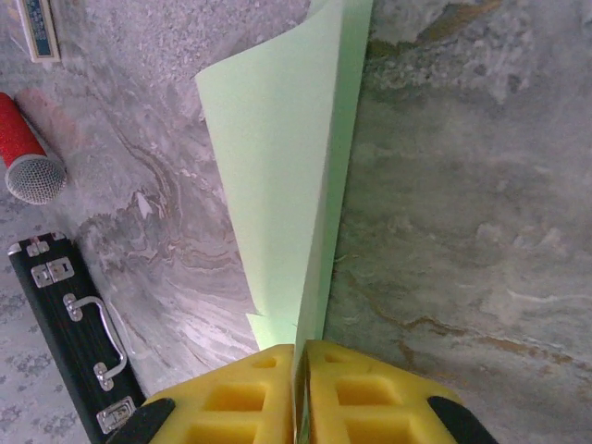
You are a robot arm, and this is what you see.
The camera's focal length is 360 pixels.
To line the gripper up with the red cylinder @ [20, 148], it needs to move 0.29 meters left.
Aiming the tool tip at the card box @ [37, 28] without moving forward requires 0.18 meters left and 0.09 meters up.
From the lens, the red cylinder @ [20, 148] is about 0.38 meters away.
